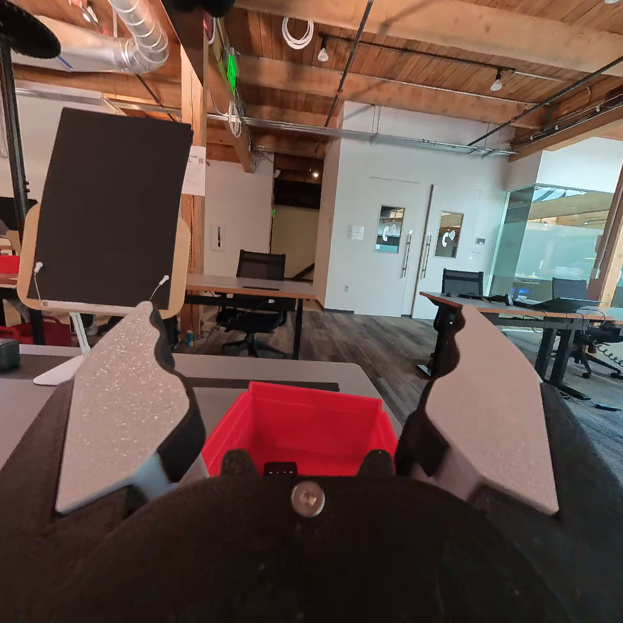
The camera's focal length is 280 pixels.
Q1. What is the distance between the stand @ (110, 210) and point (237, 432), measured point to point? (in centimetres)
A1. 56

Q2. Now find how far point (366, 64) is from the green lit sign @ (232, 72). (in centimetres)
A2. 175

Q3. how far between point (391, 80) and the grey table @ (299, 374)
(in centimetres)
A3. 467

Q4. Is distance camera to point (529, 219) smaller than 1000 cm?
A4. Yes

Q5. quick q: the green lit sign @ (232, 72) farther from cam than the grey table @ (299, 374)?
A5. Yes

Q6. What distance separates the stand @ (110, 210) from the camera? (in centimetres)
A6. 60

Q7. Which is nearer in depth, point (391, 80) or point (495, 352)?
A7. point (495, 352)

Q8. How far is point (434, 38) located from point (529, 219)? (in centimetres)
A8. 326

